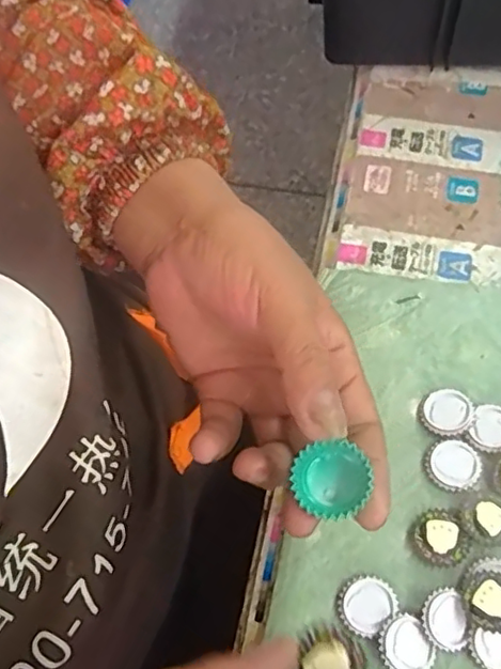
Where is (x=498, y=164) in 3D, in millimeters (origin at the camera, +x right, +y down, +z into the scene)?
(163, -111, 425)

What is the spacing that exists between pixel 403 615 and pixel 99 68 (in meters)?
0.296

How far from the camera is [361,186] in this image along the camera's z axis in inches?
16.56

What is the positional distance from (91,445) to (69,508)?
0.030 metres

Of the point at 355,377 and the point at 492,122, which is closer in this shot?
the point at 355,377

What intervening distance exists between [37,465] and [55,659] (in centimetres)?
8.6

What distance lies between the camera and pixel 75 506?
276 millimetres

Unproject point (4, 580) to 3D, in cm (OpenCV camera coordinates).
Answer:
(-10.6, 10.7, 26.8)

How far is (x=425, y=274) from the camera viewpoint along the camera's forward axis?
1.262 ft

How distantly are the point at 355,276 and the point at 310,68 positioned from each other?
4.797 ft

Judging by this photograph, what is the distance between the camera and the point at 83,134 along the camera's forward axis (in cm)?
29.7

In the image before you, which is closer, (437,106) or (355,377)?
(355,377)

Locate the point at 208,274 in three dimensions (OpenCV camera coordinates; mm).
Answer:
(-17, -25, 273)

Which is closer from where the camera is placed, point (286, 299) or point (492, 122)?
point (286, 299)

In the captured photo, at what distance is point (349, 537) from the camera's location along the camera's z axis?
1.009 ft

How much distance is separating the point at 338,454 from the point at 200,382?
0.085 m

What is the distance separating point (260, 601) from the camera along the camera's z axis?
0.984 feet

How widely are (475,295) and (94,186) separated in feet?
0.720

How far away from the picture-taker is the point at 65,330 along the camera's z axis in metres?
0.274

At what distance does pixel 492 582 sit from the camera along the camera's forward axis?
280mm

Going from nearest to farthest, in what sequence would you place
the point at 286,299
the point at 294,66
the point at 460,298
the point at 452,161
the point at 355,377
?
1. the point at 286,299
2. the point at 355,377
3. the point at 460,298
4. the point at 452,161
5. the point at 294,66

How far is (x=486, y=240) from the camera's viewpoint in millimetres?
395

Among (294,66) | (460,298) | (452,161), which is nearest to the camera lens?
(460,298)
